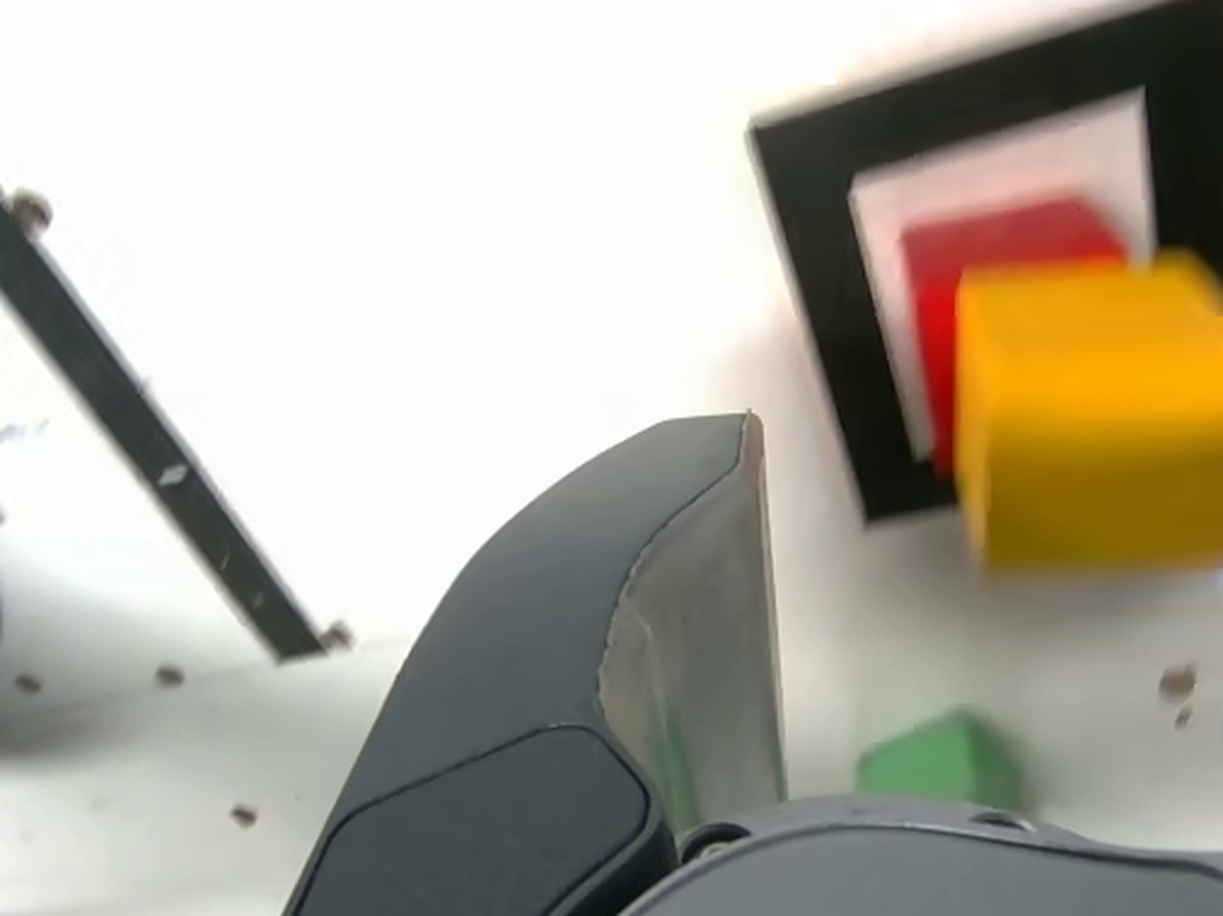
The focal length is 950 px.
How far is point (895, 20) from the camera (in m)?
0.187
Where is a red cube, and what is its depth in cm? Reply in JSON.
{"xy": [1006, 230], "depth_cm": 19.6}
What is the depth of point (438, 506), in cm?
25.8
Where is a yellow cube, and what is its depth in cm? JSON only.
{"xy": [1103, 409], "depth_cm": 14.6}
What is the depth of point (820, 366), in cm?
22.9
